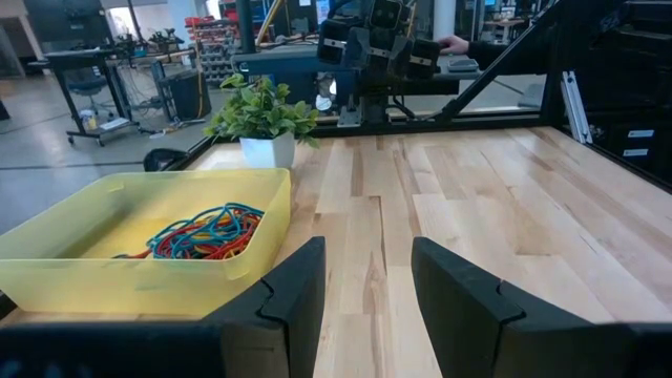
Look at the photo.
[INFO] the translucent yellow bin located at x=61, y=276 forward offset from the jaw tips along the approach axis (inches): 4.9
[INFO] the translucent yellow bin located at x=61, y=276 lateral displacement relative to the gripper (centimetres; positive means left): 22.6
